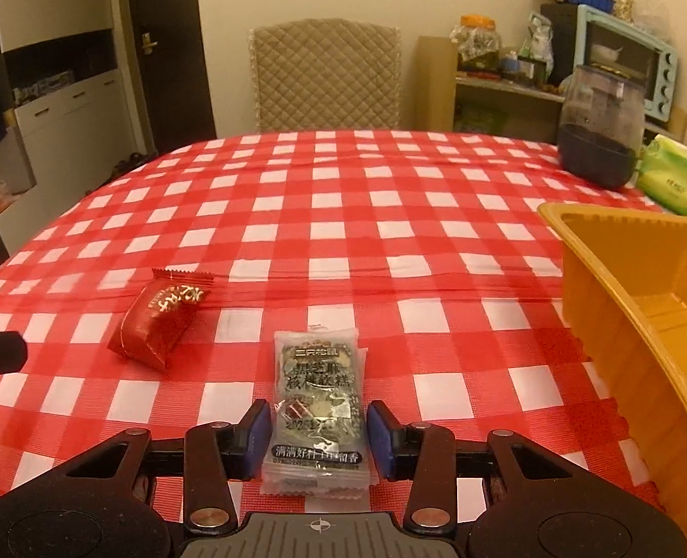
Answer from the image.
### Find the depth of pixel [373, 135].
roughly 20.3 in

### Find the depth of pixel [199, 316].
roughly 8.7 in

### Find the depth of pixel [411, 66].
roughly 44.0 in

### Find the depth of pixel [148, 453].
roughly 2.9 in

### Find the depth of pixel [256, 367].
roughly 7.5 in

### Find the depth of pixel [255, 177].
roughly 15.4 in

